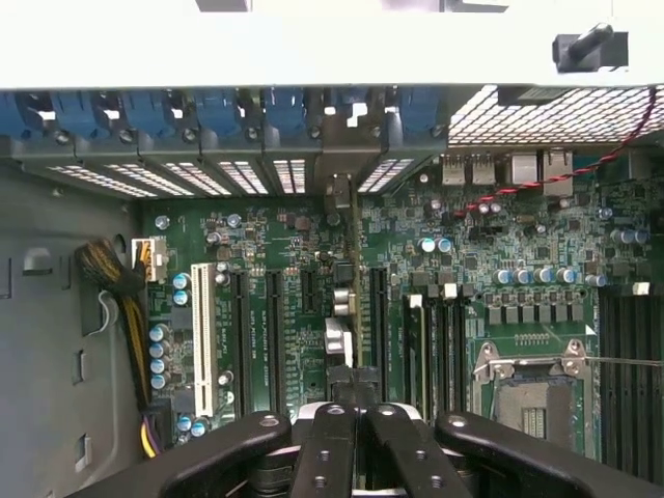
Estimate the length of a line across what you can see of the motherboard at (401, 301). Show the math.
Actual size ≈ 27.5 cm
Edges: (149, 293), (600, 308)
Size in the image = √((600 − 149)² + (308 − 293)²) = 451 px
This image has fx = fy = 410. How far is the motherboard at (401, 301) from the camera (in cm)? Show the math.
Distance from the camera = focal length × actual size ÷ size in the image = 410 × 27.5 ÷ 451 = 25.0 cm
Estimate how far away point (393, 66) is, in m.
0.095
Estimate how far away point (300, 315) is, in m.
0.242
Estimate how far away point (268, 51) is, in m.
0.093
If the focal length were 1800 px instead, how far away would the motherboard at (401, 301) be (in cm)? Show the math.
Distance from the camera = focal length × actual size ÷ size in the image = 1800 × 27.5 ÷ 451 = 109.8 cm
